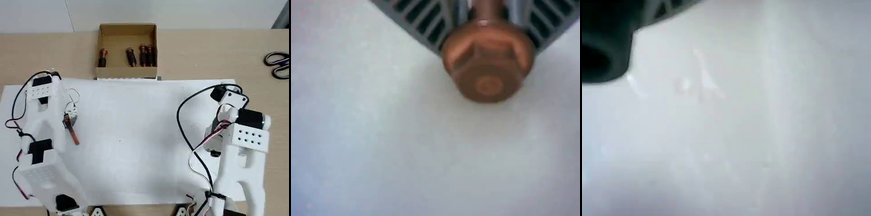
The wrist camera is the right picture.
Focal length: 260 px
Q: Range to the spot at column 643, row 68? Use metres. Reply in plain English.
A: Along the camera's viewing axis, the spot at column 643, row 68 is 0.180 metres out.
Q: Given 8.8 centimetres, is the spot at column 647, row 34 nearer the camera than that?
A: No.
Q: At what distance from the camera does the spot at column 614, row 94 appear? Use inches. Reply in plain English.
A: The depth of the spot at column 614, row 94 is 7.5 inches.
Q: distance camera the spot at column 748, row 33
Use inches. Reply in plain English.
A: The range from the camera to the spot at column 748, row 33 is 6.5 inches.
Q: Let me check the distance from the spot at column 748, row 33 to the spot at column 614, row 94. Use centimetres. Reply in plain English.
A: The actual distance between the spot at column 748, row 33 and the spot at column 614, row 94 is close to 10.4 centimetres.
